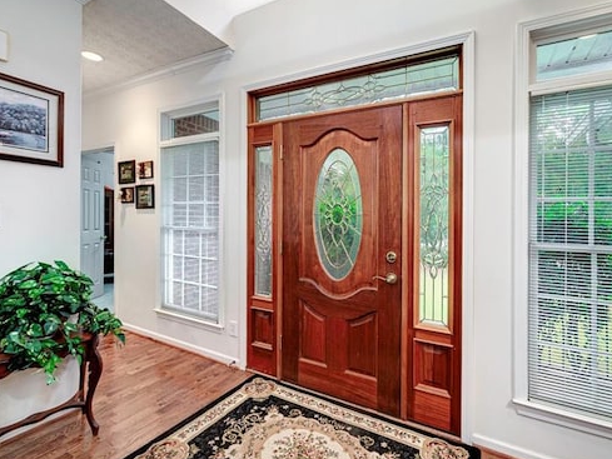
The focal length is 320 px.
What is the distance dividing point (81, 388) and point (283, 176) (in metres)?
1.91

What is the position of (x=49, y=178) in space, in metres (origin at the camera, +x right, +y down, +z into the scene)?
(-1.61, -0.33, 2.04)

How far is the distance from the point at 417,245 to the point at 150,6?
2.45 metres

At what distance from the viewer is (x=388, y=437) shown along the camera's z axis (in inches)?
74.2

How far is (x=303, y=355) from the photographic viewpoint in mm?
2451

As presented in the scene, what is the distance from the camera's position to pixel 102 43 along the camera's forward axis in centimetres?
272

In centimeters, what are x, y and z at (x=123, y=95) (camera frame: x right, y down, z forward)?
(-199, -147, 351)

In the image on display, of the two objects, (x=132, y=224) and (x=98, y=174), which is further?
(x=98, y=174)

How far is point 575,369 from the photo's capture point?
5.37ft

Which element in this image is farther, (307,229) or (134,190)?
(134,190)

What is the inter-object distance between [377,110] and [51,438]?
9.21 ft

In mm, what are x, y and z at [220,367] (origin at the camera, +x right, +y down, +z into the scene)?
(-719, 1171, 2781)

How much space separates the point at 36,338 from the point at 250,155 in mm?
1759

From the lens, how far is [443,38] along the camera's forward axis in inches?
72.3

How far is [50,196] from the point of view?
2056 mm

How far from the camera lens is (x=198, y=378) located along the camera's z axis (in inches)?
102

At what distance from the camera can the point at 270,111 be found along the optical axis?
2.59m

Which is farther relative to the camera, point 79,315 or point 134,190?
point 134,190

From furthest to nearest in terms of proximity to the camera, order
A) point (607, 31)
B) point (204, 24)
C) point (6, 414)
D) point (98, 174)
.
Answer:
point (98, 174) → point (204, 24) → point (6, 414) → point (607, 31)

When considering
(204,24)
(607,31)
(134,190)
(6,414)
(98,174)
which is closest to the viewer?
(607,31)

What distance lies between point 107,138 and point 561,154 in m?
4.19

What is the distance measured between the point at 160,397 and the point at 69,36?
2519 mm

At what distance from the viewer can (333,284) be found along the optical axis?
2286mm
